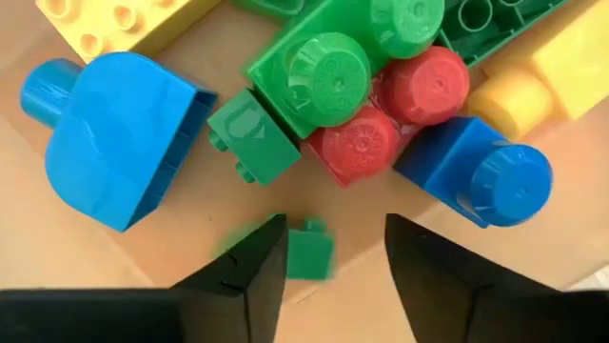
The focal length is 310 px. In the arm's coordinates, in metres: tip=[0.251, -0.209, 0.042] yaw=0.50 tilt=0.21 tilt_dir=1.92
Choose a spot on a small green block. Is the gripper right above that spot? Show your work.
Small green block: pixel (309, 254)
Going straight down, the gripper lands at: (325, 198)
Offset right in the picture ≈ -0.008 m
Offset up in the picture ≈ -0.022 m
Picture right, in the arm's axes = (cos(yaw), sin(yaw)) = (cos(0.50), sin(0.50)) = (0.878, 0.479)
Picture up, in the arm's axes = (-sin(yaw), cos(yaw)) = (-0.479, 0.878)
Move = offset right * picture right + offset up * picture up = -0.008 * (0.878, 0.479) + (-0.022) * (-0.479, 0.878) = (0.004, -0.023) m
New position = tip + move = (0.251, -0.209) + (0.004, -0.023) = (0.255, -0.232) m
Distance to move = sqrt(0.004^2 + (-0.023)^2) = 0.023 m
Lined up (within 0.02 m)? 0.023 >= 0.02, so no
